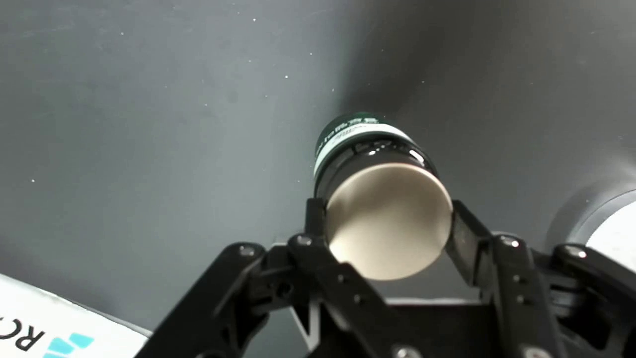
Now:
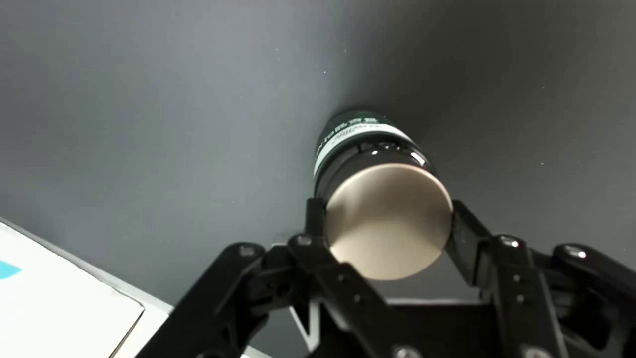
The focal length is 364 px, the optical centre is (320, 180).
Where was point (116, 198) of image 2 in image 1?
[160, 280]
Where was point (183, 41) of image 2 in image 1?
[200, 171]
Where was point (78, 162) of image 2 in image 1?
[131, 258]
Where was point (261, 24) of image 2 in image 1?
[252, 155]
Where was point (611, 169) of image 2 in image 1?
[512, 221]
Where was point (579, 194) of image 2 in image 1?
hidden
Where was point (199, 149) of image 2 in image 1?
[217, 240]
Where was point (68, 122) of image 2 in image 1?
[123, 232]
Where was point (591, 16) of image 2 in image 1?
[475, 127]
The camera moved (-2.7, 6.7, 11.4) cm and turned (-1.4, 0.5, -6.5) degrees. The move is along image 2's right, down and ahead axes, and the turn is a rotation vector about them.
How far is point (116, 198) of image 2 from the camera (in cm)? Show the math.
In image 1: (160, 280)
Lens distortion: small
With the camera's turn undone = (160, 280) rotated by (1.4, -0.5, 6.5) degrees = (147, 252)
Disparity in y = 252 - 198 = 54 px
Pixels from centre = 252 - 180 = 72 px
Depth = (focal length · move down - pixels from centre · move ahead) / disparity = (364 · 6.7 - 72 · 11.4) / 54 = (2438.8 - 820.8) / 54 = 1618 / 54 = 30.0 cm
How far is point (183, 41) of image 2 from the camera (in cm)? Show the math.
In image 1: (200, 171)
Lens distortion: small
With the camera's turn undone = (200, 171) rotated by (1.4, -0.5, 6.5) degrees = (199, 148)
Disparity in y = 148 - 41 = 107 px
Pixels from centre = 148 - 180 = -32 px
Depth = (focal length · move down - pixels from centre · move ahead) / disparity = (364 · 6.7 - (-32) · 11.4) / 107 = (2438.8 - (-364.8)) / 107 = 2803.6 / 107 = 26.2 cm
